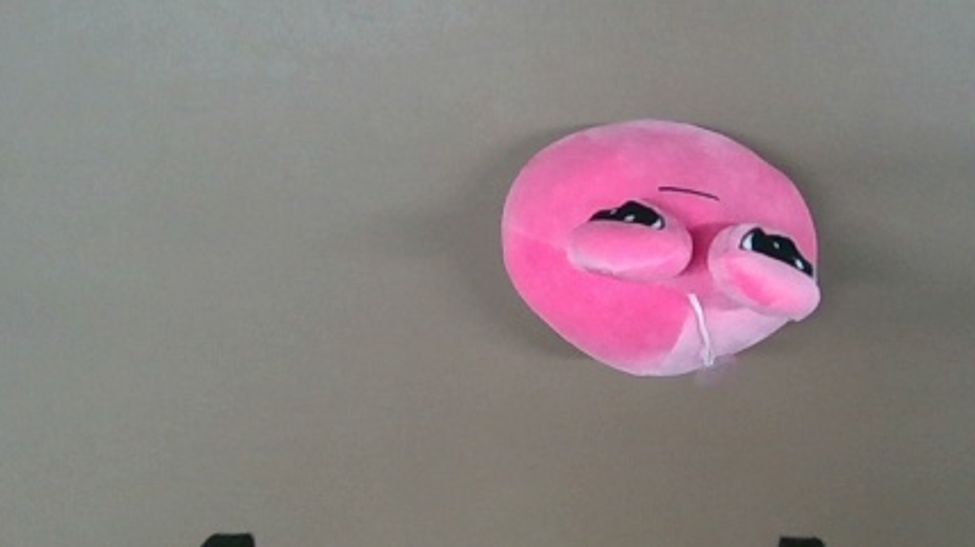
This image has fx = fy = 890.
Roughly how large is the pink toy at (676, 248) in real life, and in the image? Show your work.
Physical size ≈ 19.2 cm
Endpoints: (504, 248), (816, 248)
Size in the image = 816 − 504 = 312 px
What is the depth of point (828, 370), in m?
0.616
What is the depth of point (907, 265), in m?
0.599
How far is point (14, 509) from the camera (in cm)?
66.1
